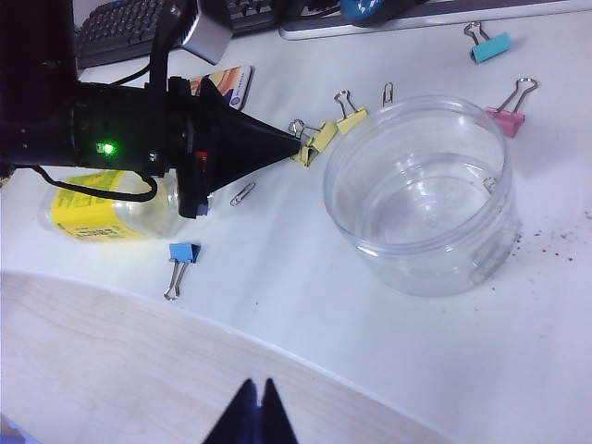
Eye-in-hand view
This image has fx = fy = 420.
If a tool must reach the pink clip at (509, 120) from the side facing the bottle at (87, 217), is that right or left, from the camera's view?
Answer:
left
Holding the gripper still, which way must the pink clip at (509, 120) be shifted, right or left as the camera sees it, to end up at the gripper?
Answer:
left
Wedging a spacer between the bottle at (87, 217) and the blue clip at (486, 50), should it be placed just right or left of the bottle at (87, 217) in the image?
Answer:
right
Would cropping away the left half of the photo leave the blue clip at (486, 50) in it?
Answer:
yes
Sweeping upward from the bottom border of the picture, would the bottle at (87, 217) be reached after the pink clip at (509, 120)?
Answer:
no
